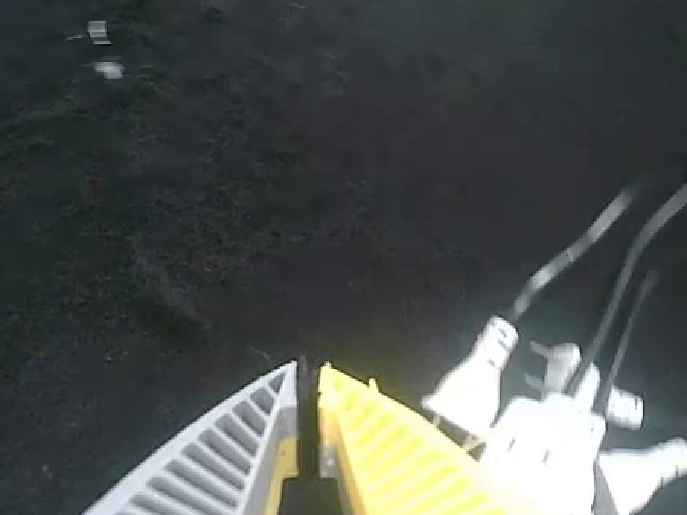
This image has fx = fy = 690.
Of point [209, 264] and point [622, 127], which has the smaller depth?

point [209, 264]

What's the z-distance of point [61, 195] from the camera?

Approximately 19.8 centimeters.

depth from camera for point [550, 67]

28.5 centimeters.

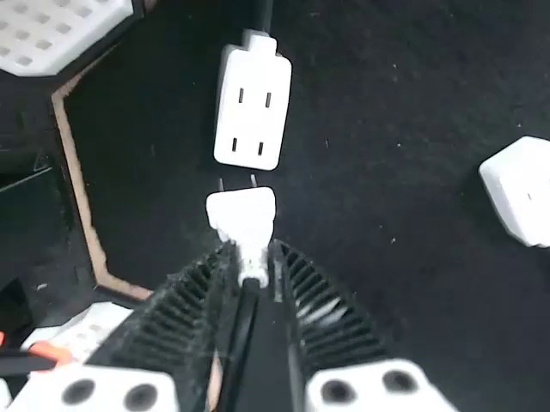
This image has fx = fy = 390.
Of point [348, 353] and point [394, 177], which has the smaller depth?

point [348, 353]

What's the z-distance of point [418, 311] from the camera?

Approximately 22.5 centimeters.

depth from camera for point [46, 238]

17.4 centimeters.

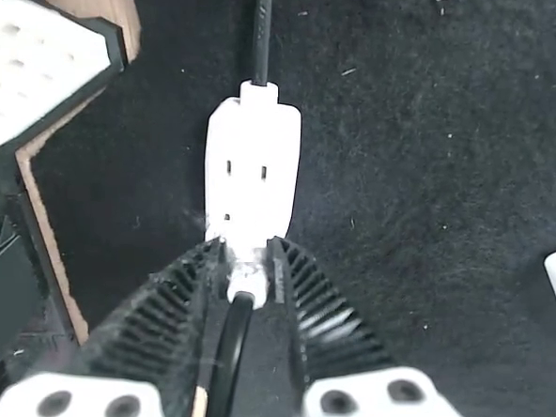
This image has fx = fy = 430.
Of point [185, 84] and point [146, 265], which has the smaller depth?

point [185, 84]

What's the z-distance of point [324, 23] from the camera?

Approximately 13.0 centimeters.

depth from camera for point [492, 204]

16.1 centimeters.

